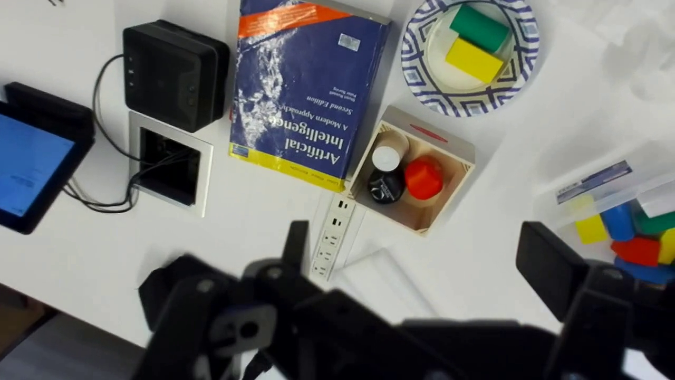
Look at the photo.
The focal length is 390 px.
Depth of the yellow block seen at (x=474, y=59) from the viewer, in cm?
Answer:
about 45.5cm
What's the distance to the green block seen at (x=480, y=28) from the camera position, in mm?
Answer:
about 441mm
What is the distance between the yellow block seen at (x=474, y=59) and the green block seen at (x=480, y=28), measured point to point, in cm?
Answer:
about 3.4cm
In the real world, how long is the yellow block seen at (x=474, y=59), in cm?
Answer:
about 6.2cm
